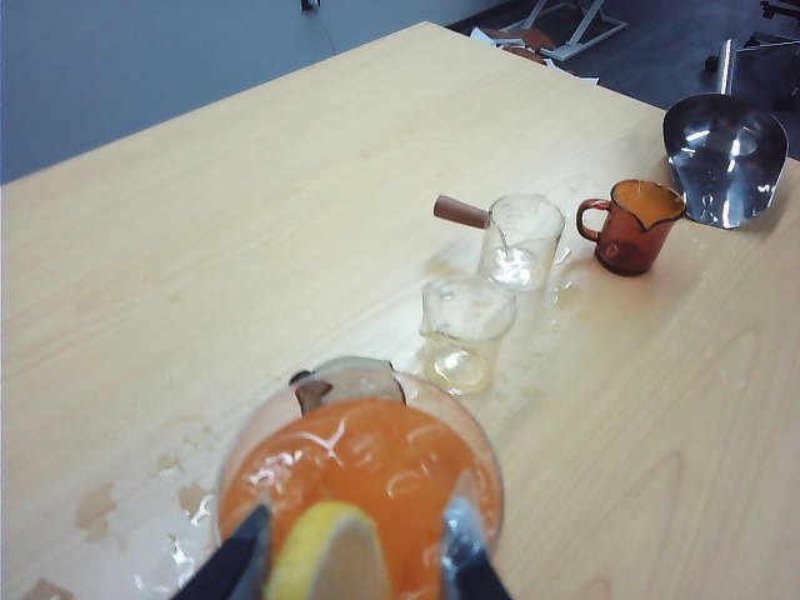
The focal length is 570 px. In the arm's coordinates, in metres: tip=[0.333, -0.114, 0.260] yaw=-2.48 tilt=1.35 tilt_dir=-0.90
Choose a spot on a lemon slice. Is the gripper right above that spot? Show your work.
Lemon slice: at (329, 559)
Going straight down, the gripper lands at: (357, 543)
Offset right in the image ≈ -0.005 m
Offset up in the image ≈ -0.003 m
Image right, in the arm's axes = (cos(yaw), sin(yaw)) = (cos(-2.48), sin(-2.48)) = (-0.789, -0.614)
Image up, in the arm's axes = (-sin(yaw), cos(yaw)) = (0.614, -0.789)
Move = offset right × image right + offset up × image up = -0.005 × (-0.789, -0.614) + (-0.003) × (0.614, -0.789) = (0.002, 0.005) m
New position = tip + move = (0.333, -0.114) + (0.002, 0.005) = (0.335, -0.109) m
Distance to move = √(0.002² + 0.005²) = 0.005 m
Lined up (within 0.02 m)? 0.005 < 0.02, so yes
